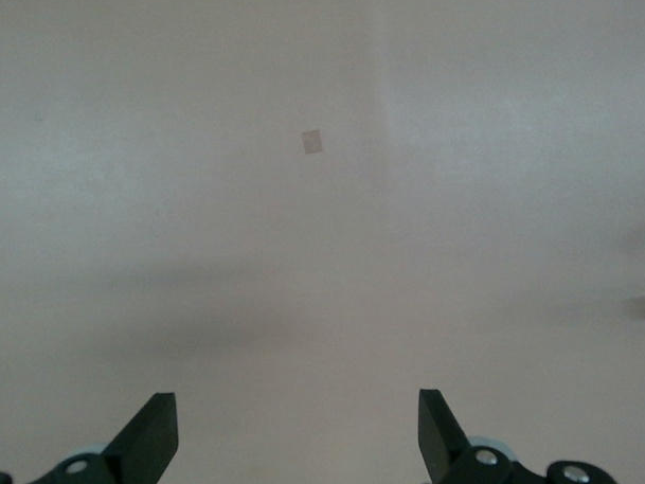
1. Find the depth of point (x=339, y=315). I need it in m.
~0.577 metres.
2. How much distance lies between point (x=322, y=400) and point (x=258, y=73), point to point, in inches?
~18.2 inches.
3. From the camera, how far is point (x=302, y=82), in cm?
~54.2 centimetres.
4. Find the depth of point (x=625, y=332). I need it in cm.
~57.2 centimetres.
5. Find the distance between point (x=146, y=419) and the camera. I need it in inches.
~5.1 inches.
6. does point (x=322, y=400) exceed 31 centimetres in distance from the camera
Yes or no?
Yes.
